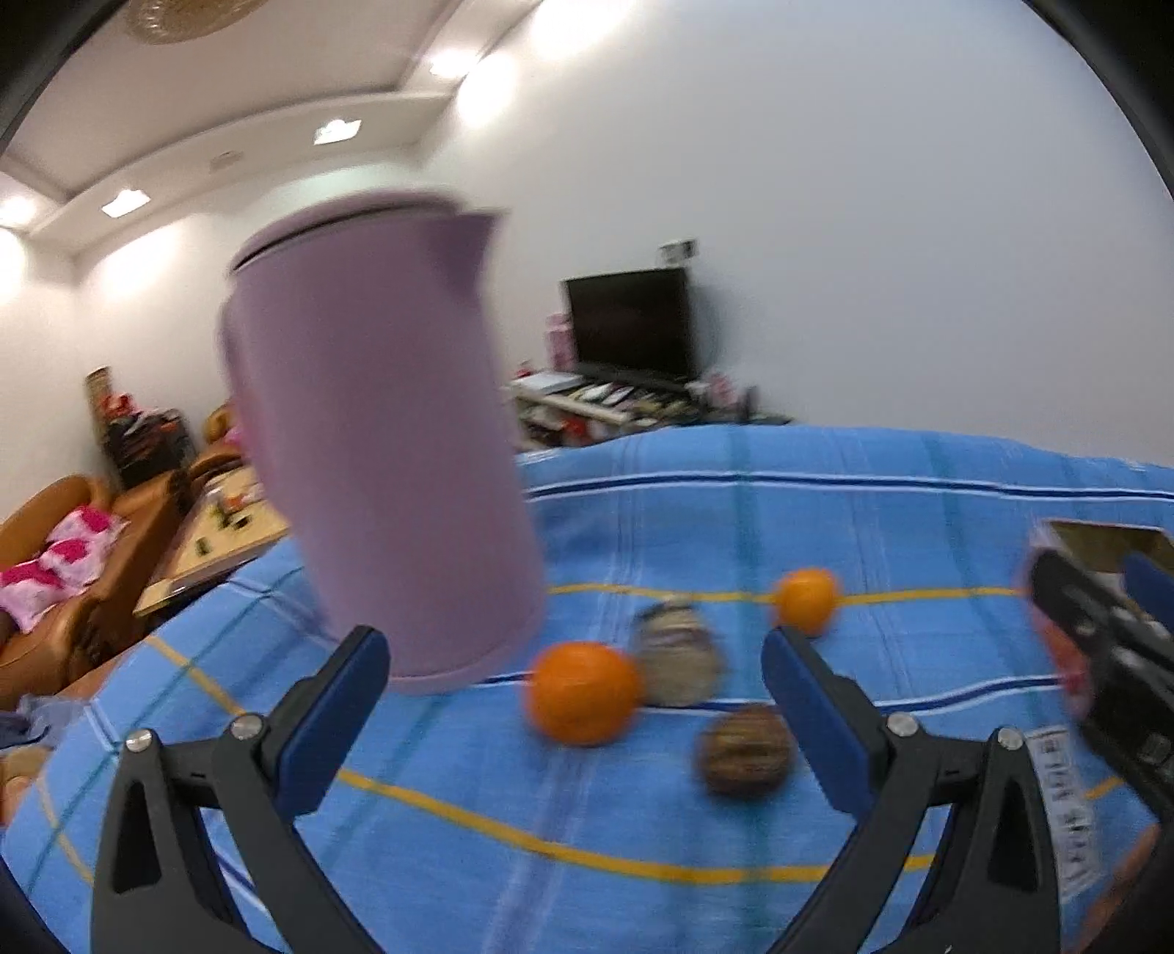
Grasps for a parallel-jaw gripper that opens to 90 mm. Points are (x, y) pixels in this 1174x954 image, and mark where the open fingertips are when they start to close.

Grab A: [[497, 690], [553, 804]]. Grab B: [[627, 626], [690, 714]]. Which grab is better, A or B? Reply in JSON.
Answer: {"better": "B", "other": "slips"}

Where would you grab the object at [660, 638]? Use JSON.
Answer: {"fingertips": [[603, 641], [660, 739]]}

